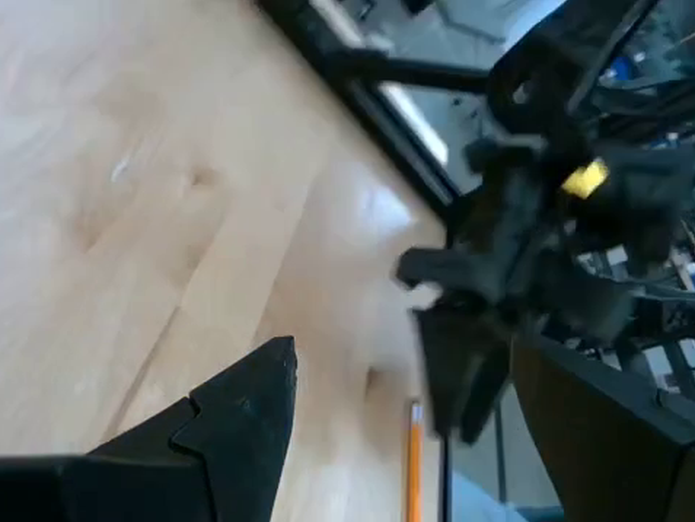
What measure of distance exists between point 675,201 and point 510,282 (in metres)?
0.110

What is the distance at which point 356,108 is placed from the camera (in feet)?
1.560

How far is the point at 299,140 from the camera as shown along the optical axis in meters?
0.386

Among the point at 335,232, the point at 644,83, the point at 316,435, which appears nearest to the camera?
the point at 316,435

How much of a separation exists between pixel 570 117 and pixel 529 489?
8.332ft

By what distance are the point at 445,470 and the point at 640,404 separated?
320mm

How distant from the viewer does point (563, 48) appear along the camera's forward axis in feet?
0.975

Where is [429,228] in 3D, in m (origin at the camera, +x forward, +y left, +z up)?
(0.516, -0.090, 0.036)

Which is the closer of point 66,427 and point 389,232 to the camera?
point 66,427

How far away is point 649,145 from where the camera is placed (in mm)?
445

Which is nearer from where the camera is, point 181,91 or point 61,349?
point 61,349

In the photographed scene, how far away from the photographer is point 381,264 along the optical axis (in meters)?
0.405

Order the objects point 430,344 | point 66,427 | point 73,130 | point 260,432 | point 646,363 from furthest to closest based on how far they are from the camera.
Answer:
point 646,363 > point 430,344 > point 73,130 > point 66,427 > point 260,432

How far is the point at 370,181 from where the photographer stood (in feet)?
1.491

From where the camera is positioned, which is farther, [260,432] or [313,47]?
[313,47]

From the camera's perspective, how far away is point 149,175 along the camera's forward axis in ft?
0.841

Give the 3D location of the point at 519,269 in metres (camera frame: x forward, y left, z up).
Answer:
(0.289, -0.106, -0.005)

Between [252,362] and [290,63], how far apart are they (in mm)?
395

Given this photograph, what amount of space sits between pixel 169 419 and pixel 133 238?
0.612 ft

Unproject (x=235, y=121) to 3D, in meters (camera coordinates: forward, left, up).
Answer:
(0.333, 0.078, 0.097)

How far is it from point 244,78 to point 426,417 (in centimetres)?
29.7

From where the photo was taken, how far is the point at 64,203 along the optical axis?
0.701 feet

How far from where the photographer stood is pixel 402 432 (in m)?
0.333
